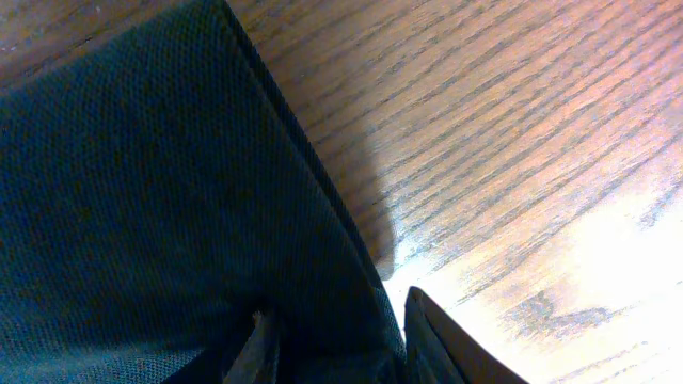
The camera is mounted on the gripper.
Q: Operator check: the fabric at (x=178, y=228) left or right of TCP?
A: left
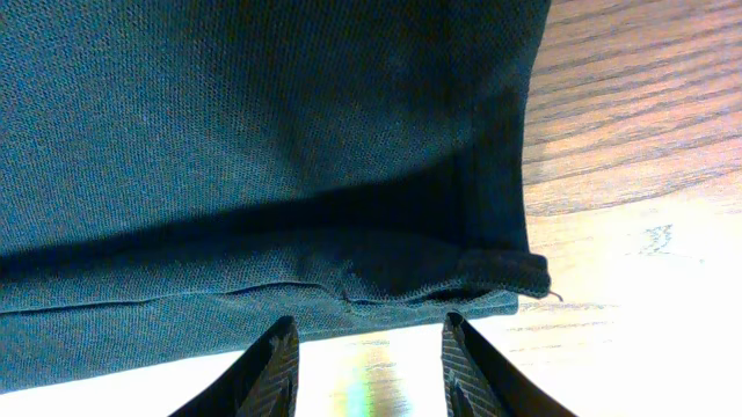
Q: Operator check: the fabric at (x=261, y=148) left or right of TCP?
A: left
